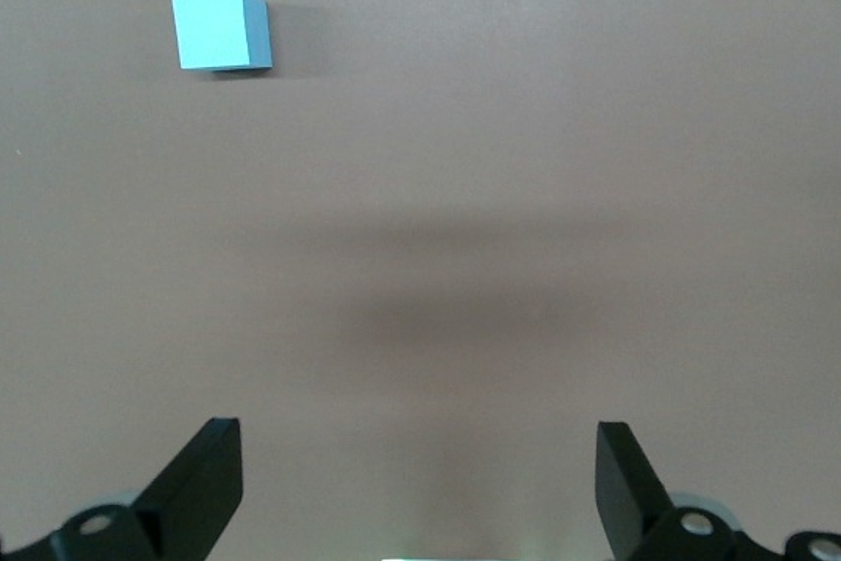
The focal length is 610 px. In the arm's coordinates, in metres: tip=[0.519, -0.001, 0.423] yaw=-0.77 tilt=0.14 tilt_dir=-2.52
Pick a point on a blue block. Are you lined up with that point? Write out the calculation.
Blue block: at (221, 27)
Spot straight below the gripper: (459, 169)
Error right in the picture ≈ -0.193 m
Error up in the picture ≈ 0.132 m
Picture right, in the arm's axes = (cos(yaw), sin(yaw)) = (cos(-0.77), sin(-0.77)) = (0.718, -0.696)
Picture up, in the arm's axes = (-sin(yaw), cos(yaw)) = (0.696, 0.718)
Move = error right × picture right + error up × picture up = -0.193 × (0.718, -0.696) + 0.132 × (0.696, 0.718) = (-0.047, 0.229) m
Goal = tip + move = (0.519, -0.001) + (-0.047, 0.229) = (0.472, 0.228) m
Length of the move = √((-0.047)² + 0.229²) = 0.234 m
Lined up (within 0.02 m)? 0.234 ≥ 0.02, so no
